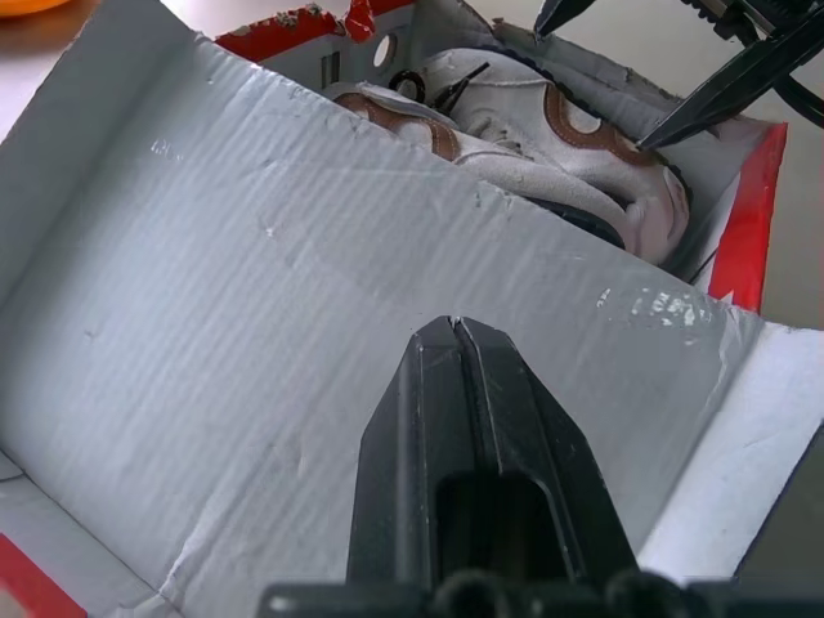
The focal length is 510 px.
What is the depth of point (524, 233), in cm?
12.5
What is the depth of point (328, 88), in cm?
18.5
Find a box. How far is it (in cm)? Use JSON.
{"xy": [227, 254], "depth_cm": 13.2}
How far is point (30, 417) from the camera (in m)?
0.128
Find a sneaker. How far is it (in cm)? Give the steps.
Location: (507, 106)
Edge pixels: (438, 55), (683, 231)
Span in pixels = √((683 − 438)² + (231 − 55)²) = 302 px
Actual span ≈ 12.1 cm
Distance = focal length × actual span ÷ span in pixels = 510 × 12.1 ÷ 302 = 20.4 cm
